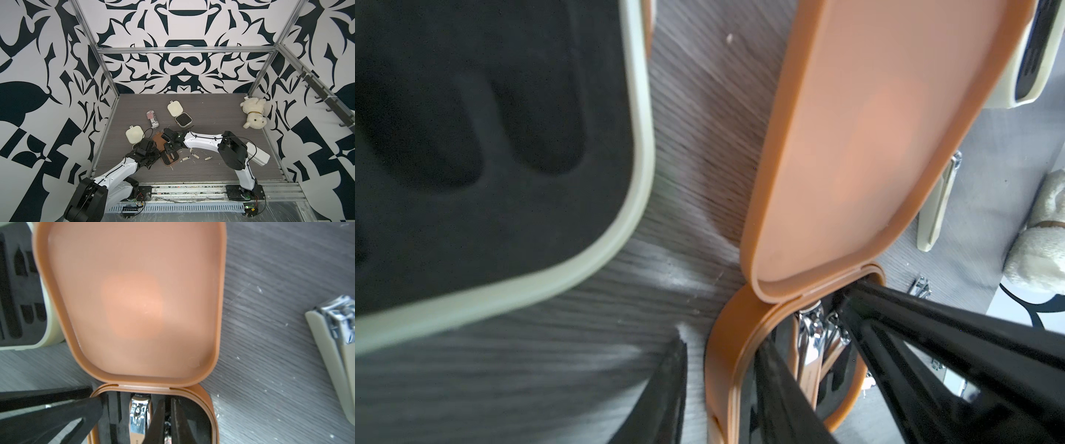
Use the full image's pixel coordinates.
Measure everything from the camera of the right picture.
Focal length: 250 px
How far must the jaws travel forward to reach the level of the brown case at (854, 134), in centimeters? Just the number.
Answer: 1.3
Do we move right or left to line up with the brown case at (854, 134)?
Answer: right
